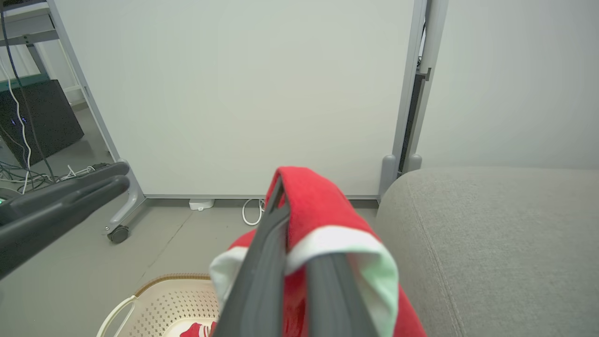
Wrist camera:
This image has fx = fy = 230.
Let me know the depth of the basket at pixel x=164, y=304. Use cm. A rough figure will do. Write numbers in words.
Fifty-one centimetres.
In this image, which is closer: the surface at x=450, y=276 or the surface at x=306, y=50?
The surface at x=450, y=276.
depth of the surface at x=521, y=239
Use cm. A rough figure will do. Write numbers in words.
Twenty-seven centimetres.
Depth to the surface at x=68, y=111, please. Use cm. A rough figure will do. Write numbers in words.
One hundred sixty-eight centimetres.
